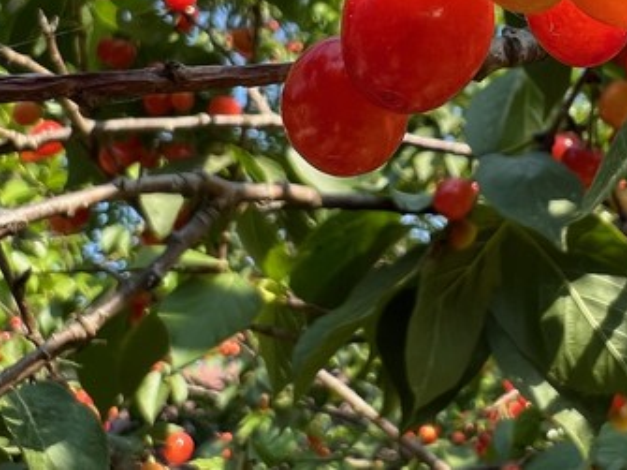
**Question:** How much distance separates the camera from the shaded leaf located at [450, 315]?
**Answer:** 445 mm

